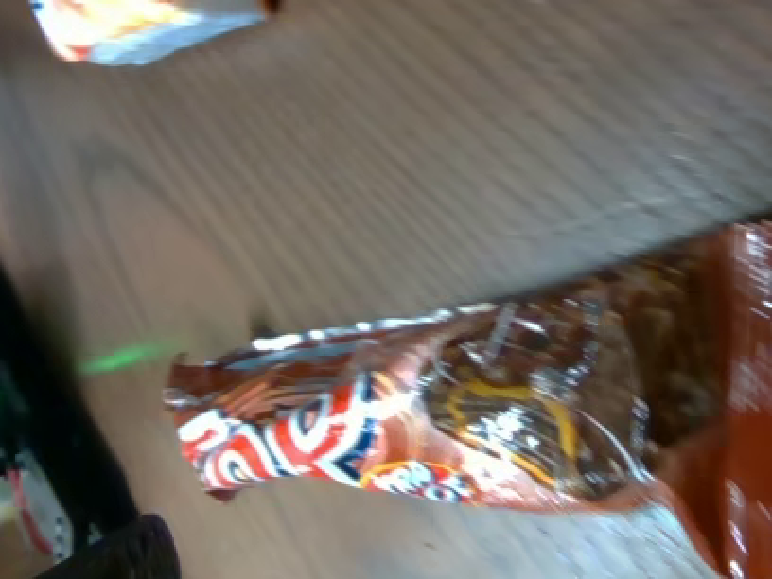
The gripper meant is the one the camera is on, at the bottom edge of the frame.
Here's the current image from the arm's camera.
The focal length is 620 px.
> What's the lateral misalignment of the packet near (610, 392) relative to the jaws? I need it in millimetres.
21 mm right, roughly.
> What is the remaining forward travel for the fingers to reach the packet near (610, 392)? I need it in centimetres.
The packet near (610, 392): 0.8 cm.
